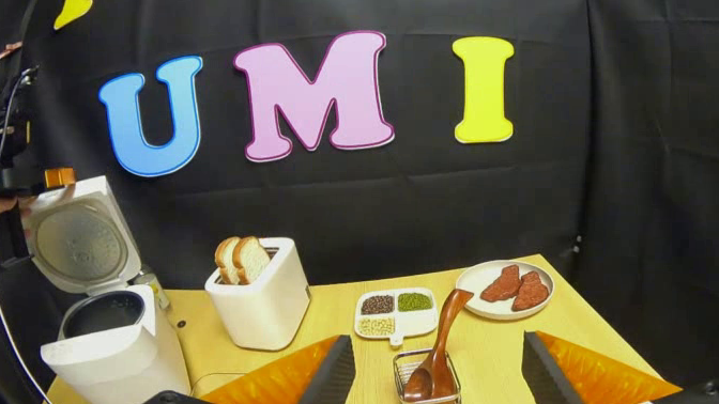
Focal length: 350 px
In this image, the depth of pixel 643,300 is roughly 0.652m.
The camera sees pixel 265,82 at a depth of 0.755m.
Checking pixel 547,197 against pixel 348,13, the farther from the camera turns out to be pixel 547,197.
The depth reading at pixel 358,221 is 0.861m.
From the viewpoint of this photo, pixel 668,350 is 0.545m away.
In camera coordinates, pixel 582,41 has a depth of 0.709m.
